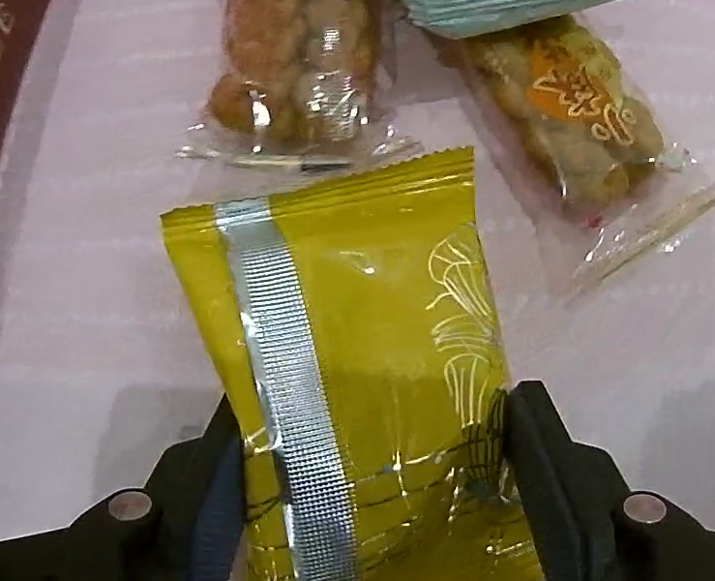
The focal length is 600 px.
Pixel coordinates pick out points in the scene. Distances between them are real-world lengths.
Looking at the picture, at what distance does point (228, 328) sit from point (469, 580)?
0.216 ft

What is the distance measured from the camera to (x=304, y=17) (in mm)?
138

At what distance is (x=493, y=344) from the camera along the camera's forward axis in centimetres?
11.1

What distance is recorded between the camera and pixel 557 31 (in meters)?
0.142

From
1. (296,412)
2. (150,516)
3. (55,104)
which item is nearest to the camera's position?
(150,516)

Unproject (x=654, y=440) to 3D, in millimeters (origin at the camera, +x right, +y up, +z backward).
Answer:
(75, -40, -135)

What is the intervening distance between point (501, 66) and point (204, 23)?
0.303ft

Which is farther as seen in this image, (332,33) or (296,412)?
(332,33)

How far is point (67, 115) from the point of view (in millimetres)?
160

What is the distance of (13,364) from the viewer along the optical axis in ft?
0.464

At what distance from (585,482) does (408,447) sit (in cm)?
3.3

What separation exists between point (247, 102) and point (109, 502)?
0.300ft

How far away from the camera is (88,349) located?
0.143 meters

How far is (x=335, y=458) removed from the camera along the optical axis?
0.334 ft

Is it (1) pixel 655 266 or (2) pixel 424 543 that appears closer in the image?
(2) pixel 424 543

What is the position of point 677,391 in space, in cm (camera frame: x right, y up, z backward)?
(8.3, -2.8, -13.8)

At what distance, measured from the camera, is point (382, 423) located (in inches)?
4.09

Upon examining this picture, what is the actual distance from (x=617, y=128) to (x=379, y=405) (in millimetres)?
92

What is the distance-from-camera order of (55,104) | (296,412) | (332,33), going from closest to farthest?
(296,412)
(332,33)
(55,104)

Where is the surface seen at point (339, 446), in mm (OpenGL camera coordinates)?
(-3, -27, -102)

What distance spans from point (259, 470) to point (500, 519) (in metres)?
0.046

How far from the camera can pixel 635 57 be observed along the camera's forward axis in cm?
16.3
